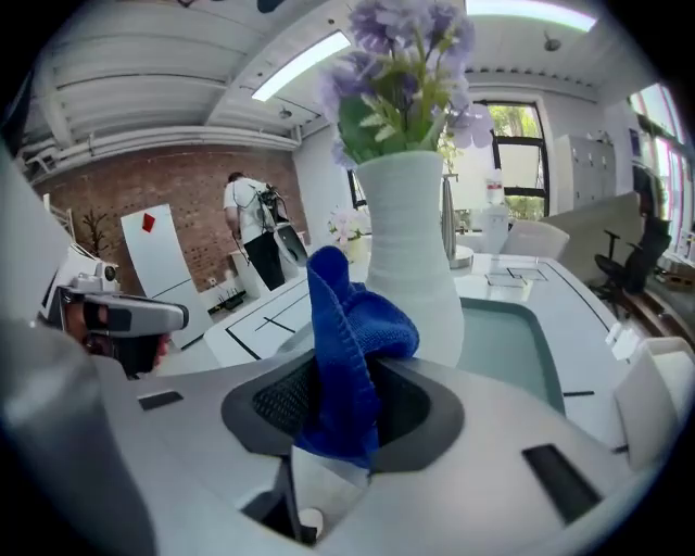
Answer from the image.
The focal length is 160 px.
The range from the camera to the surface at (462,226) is 2287 millimeters.
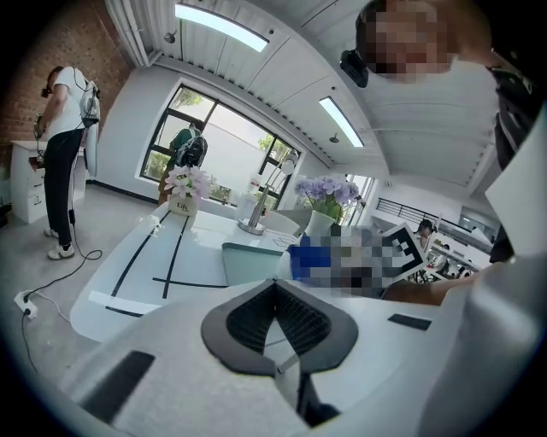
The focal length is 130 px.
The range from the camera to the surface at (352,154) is 2852 millimeters.
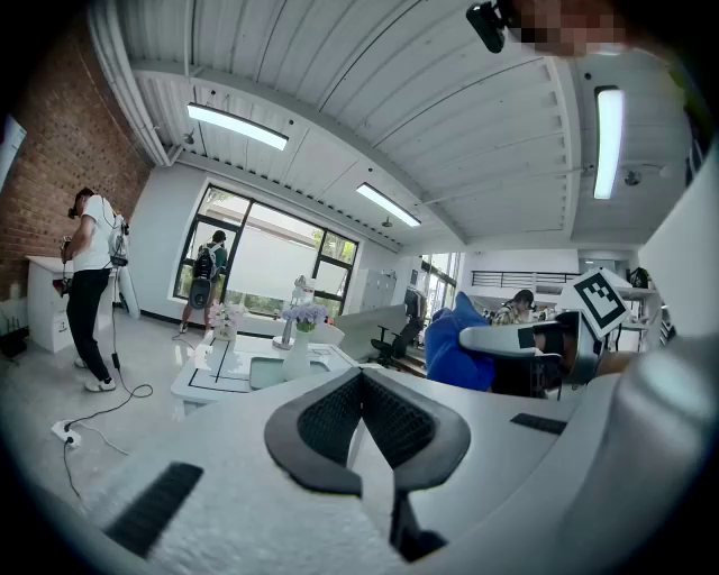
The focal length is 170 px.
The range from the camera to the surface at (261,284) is 3081 millimeters.
